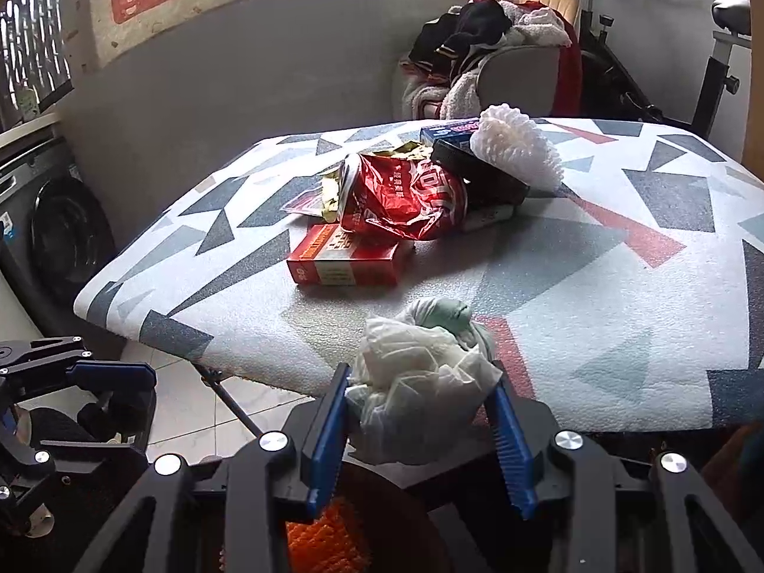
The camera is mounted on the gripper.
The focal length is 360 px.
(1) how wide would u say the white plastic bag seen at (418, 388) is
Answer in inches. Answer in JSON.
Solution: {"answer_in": 1.6}
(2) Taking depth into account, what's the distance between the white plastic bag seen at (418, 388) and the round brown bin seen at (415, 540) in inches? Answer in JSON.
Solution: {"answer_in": 9.8}
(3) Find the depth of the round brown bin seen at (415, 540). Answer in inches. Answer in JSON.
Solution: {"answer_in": 10.2}
